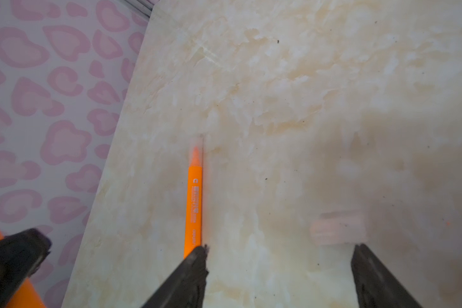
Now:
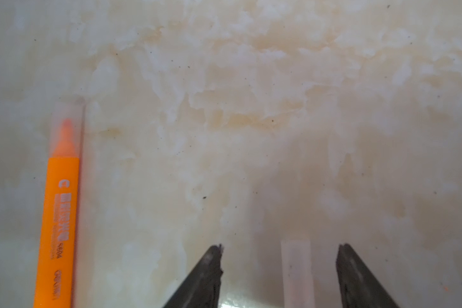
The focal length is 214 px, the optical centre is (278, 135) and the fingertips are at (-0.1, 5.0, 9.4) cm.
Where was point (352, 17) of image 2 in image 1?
[350, 38]
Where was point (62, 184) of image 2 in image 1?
[194, 181]
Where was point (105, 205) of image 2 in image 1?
[214, 192]
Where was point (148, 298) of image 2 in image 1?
[238, 245]
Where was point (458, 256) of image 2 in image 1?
[457, 195]
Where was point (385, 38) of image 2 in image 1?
[376, 44]
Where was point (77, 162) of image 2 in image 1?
[201, 169]
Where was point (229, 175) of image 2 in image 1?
[279, 162]
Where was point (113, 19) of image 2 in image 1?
[214, 86]
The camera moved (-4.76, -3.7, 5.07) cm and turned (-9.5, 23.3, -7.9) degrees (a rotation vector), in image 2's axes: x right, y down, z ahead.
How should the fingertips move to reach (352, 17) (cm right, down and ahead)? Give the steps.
Match in image 1: (350, 38)
Lens distortion: small
With the camera's turn undone = (350, 38) rotated by (9.5, -23.3, 7.9) degrees = (278, 5)
Shift in x = 278 - 352 = -74 px
Pixels from centre = 278 - 278 = 0 px
Depth = (focal length * move right - pixels from centre * move ahead) / shift = (214 * (-4.76) - 0 * 5.07) / (-74) = (-1018.64 - 0) / (-74) = -1018.64 / (-74) = 13.8 cm
Right of the camera ≈ 4.8 cm
Down from the camera ≈ -7.1 cm
Offset = (right, down, depth) - fingertips = (4.8, -7.1, 13.8) - (-0.1, 5.0, 9.4) = (4.9, -12.1, 4.4) cm
Would closing now pinch that exact spot? no
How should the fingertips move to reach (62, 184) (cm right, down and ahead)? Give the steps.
Match in image 1: (194, 181)
Lens distortion: small
With the camera's turn undone = (194, 181) rotated by (9.5, -23.3, 7.9) degrees = (64, 130)
Shift in y = 130 - 184 = -54 px
Pixels from centre = 130 - 135 = -5 px
Depth = (focal length * move down - pixels from centre * move ahead) / shift = (214 * (-3.7) - (-5) * 5.07) / (-54) = (-791.8 - (-25.35)) / (-54) = -766.45 / (-54) = 14.2 cm
Right of the camera ≈ -14.3 cm
Down from the camera ≈ 3.1 cm
Offset = (right, down, depth) - fingertips = (-14.3, 3.1, 14.2) - (-0.1, 5.0, 9.4) = (-14.2, -1.9, 4.8) cm
Would closing now pinch that exact spot? no
